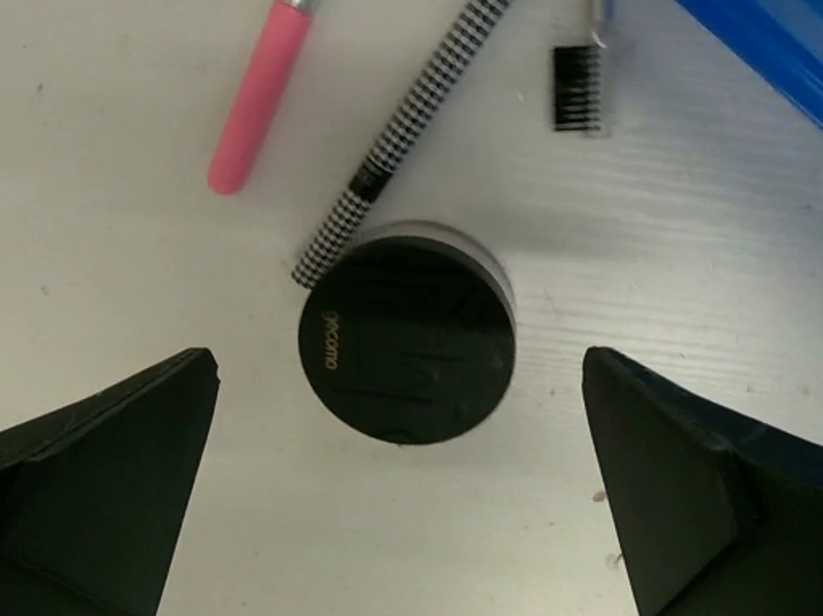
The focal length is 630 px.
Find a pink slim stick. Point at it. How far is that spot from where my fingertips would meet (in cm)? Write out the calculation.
Where the fingertips would meet: at (393, 360), depth ~ 14.9 cm
Pink slim stick: at (287, 26), depth ~ 17.0 cm
Ahead = object depth - fingertip depth = 17.0 - 14.9 = 2.1 cm
Right of the fingertips ~ -3.0 cm
Down from the fingertips ~ -8.8 cm
Total distance = sqrt(ahead**2 + right**2 + down**2) = sqrt(2.1**2 + (-3.0)**2 + (-8.8)**2) = 9.5 cm
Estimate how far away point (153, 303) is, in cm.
21.5
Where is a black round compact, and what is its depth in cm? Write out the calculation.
Location: (408, 322)
Opposite edges: (407, 224), (407, 444)
Span in pixels = 444 - 224 = 220 px
Real span ~ 6.6 cm
Depth = focal length * real span / span in pixels = 630 * 6.6 / 220 = 18.9 cm
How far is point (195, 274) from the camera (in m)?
0.21
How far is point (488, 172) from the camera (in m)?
0.18
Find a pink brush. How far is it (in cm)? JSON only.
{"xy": [264, 97], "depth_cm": 17.9}
